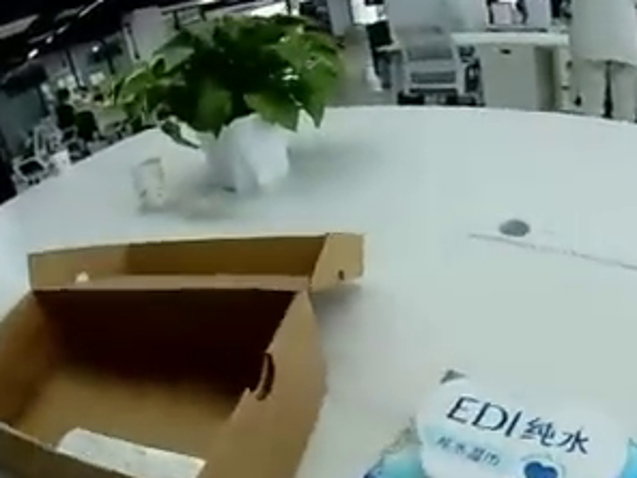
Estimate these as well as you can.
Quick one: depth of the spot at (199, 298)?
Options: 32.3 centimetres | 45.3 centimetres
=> 32.3 centimetres
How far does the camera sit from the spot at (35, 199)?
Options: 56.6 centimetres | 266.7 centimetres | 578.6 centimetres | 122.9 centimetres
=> 122.9 centimetres
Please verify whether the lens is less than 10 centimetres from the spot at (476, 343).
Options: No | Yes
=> No
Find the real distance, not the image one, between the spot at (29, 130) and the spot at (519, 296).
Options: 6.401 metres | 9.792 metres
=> 6.401 metres
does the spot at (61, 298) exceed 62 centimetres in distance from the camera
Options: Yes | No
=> No
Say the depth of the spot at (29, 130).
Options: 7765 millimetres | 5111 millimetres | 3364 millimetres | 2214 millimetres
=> 5111 millimetres
